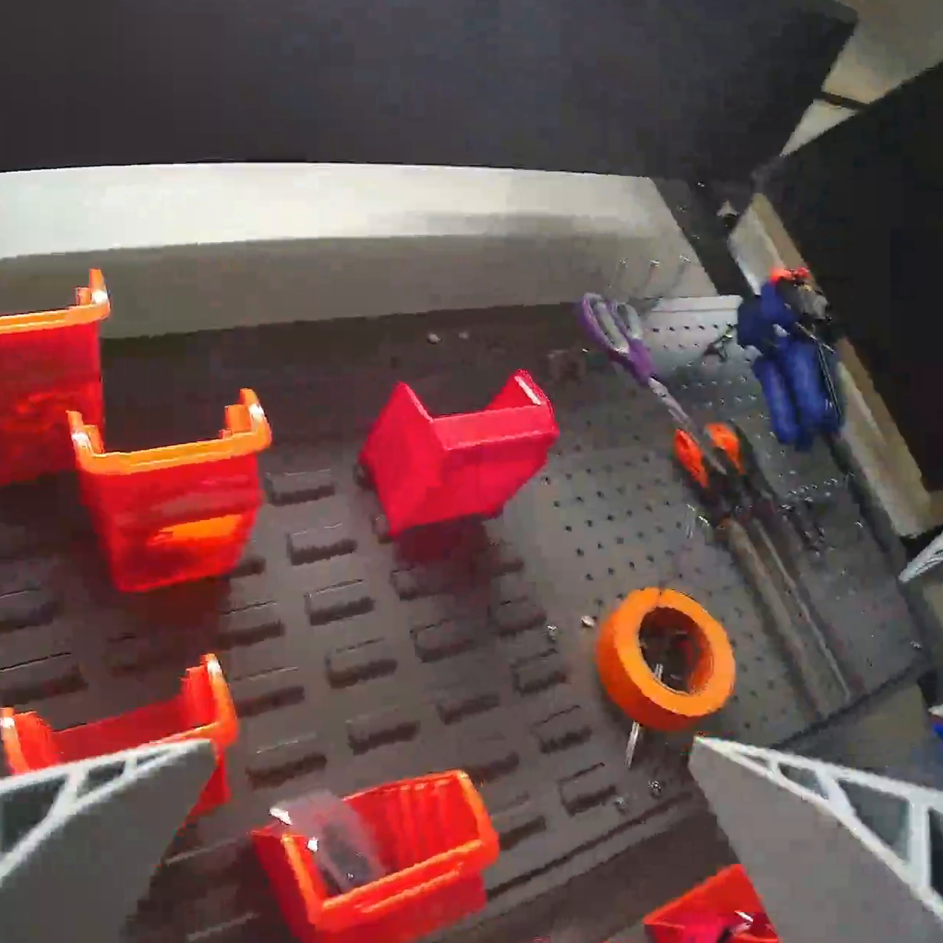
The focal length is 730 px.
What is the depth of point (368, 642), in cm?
56.3
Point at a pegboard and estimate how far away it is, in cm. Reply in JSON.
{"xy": [427, 651], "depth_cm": 57.8}
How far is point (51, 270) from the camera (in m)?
0.691
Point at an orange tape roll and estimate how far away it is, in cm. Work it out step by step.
Pixel: (662, 708)
Endpoints: (613, 612), (716, 711)
Apparent size = √((716 - 613)² + (711 - 612)²) = 143 px
Physical size ≈ 11.5 cm
Distance = focal length · physical size / apparent size = 730 · 11.5 / 143 = 58.7 cm
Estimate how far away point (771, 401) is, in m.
0.767
